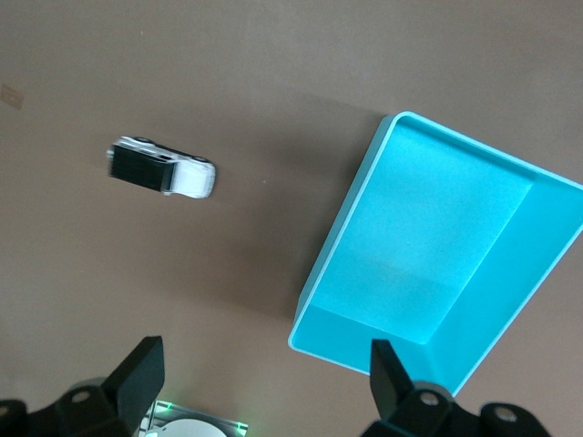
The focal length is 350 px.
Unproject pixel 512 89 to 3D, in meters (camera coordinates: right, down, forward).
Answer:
(0.266, -0.159, 0.425)

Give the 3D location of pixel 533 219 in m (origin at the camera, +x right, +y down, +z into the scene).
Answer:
(0.302, 0.000, 0.440)

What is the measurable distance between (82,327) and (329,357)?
0.428m

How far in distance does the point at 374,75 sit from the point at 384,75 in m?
0.012

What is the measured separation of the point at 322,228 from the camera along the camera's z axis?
19.85 inches

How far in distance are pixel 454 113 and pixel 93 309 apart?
2.036 feet

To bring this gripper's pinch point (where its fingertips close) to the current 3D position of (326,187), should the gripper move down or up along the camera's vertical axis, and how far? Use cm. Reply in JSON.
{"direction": "up", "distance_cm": 10.5}

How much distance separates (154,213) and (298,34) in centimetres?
31.2

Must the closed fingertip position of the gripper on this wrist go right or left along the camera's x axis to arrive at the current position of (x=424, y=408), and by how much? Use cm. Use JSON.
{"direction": "right", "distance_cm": 4.9}

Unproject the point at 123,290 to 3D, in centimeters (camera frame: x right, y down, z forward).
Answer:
(-27.4, 11.4, 56.4)

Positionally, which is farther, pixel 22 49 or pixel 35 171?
pixel 35 171

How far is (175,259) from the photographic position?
537mm

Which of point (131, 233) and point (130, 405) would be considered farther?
point (131, 233)

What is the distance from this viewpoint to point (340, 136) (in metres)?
0.457

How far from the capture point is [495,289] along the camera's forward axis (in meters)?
0.460

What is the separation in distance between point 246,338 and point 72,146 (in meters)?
0.388

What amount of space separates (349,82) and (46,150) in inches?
16.71

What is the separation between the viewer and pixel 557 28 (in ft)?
1.312

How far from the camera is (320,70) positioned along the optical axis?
16.98 inches

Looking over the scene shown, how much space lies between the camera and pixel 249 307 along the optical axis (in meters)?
0.559

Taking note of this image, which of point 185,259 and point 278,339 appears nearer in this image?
point 185,259

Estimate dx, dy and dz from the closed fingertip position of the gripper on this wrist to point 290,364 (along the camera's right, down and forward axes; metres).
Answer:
(0.005, 0.185, 0.431)

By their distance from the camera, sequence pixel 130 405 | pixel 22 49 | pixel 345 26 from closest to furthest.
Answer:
1. pixel 130 405
2. pixel 345 26
3. pixel 22 49

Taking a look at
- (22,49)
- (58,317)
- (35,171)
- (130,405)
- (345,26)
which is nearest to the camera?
(130,405)

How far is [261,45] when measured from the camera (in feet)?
1.396

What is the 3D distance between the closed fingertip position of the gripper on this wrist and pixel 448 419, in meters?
0.085

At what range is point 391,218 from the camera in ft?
1.607
